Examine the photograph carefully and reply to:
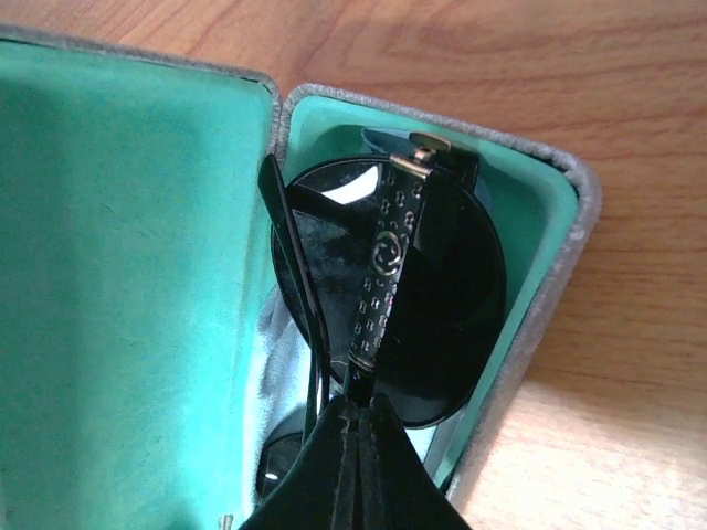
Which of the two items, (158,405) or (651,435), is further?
(158,405)

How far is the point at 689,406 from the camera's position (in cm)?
7.6

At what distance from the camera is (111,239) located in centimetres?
8.1

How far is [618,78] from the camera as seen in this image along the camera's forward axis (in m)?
0.072

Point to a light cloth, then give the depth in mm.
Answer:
[282, 359], 118 mm

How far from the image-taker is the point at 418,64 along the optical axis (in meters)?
0.091

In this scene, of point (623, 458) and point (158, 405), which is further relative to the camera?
point (158, 405)

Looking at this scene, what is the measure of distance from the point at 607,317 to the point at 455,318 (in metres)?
0.028

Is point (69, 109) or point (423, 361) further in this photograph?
point (423, 361)

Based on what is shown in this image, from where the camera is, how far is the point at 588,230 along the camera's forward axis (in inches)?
3.01

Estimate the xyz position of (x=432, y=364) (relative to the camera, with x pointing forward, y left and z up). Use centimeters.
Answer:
(9.4, -1.7, -2.2)

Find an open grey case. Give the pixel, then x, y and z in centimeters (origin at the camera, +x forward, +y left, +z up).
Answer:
(552,276), at (8.1, -3.7, -0.3)

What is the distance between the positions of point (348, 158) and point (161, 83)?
0.125 ft

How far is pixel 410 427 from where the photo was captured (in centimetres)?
10.0

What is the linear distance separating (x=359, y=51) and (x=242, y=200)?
0.146 ft

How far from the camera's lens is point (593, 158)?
0.250ft

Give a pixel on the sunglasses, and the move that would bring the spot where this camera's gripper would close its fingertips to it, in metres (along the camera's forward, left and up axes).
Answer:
(387, 298), offset (-0.006, -0.006, 0.025)

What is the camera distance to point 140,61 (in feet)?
0.252

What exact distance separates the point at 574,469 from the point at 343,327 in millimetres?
58

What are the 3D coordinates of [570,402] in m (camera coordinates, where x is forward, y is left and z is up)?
(0.088, -0.045, -0.029)
